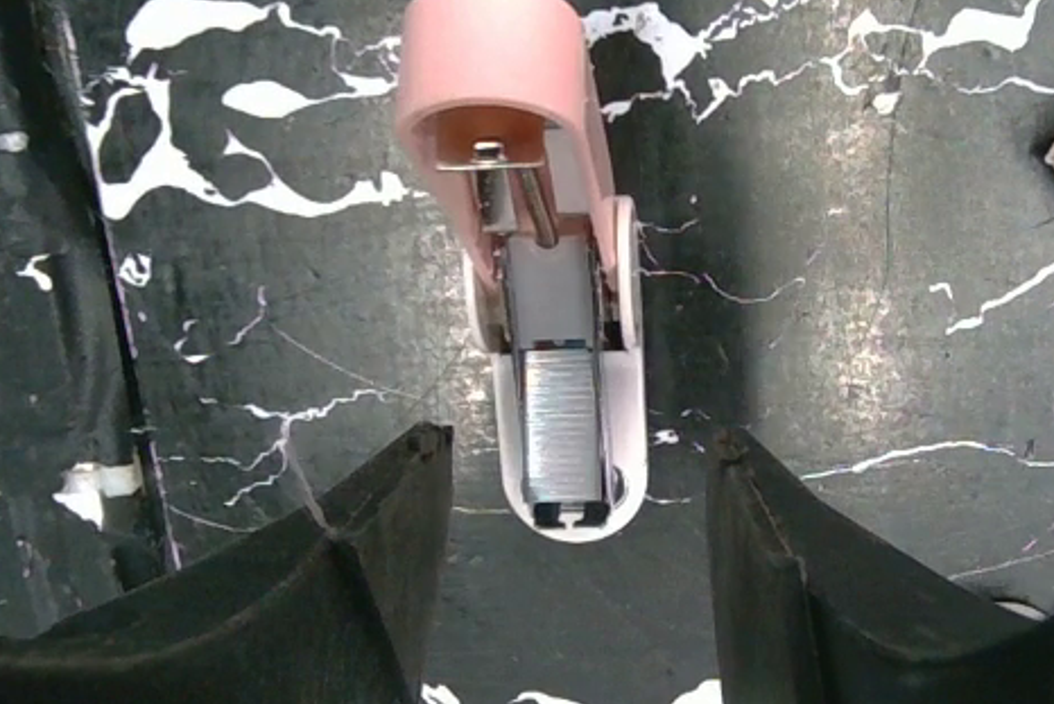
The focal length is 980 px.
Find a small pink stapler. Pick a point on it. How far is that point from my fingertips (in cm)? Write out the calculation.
Where the fingertips would meet: pixel (572, 445), depth ≈ 14.9 cm
Small pink stapler: pixel (498, 109), depth ≈ 11.1 cm
Forward = object depth - fingertip depth = 11.1 - 14.9 = -3.8 cm
Right of the fingertips ≈ -0.6 cm
Down from the fingertips ≈ -4.2 cm
Straight-line distance = √(forward² + right² + down²) = √((-3.8)² + (-0.6)² + (-4.2)²) = 5.7 cm
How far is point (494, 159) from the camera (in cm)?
11.6
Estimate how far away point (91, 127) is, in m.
0.180
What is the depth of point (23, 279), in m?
0.192
